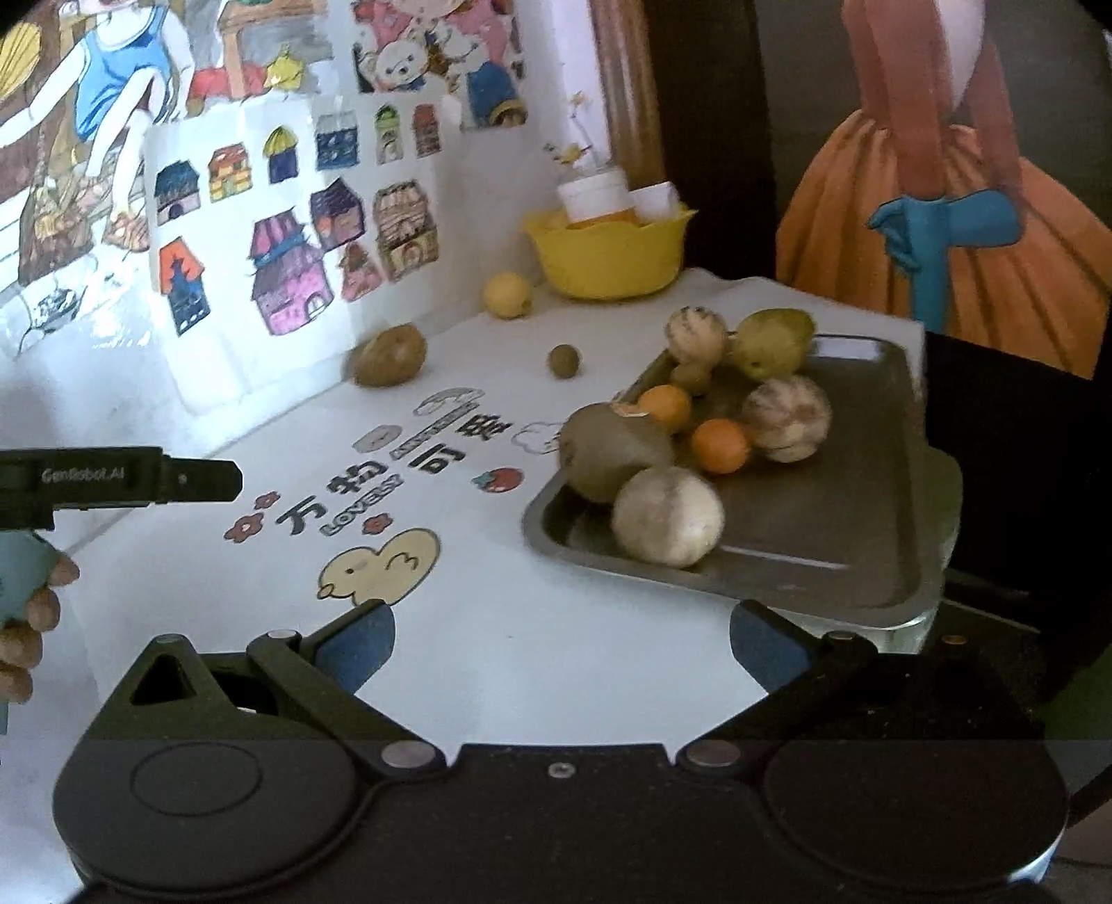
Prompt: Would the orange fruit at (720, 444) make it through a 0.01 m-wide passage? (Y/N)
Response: N

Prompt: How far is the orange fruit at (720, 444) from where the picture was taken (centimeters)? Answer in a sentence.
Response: The distance between the lens and the orange fruit at (720, 444) is 28.0 cm.

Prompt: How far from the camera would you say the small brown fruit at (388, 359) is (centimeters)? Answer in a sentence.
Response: The z-distance from the camera to the small brown fruit at (388, 359) is 44.4 cm.

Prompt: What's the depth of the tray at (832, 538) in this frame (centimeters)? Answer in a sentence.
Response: Measured from the camera, the tray at (832, 538) is 23.1 cm away.

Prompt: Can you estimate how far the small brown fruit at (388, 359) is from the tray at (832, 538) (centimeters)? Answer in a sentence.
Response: A straight line from the tray at (832, 538) to the small brown fruit at (388, 359) would be 38.7 cm long.

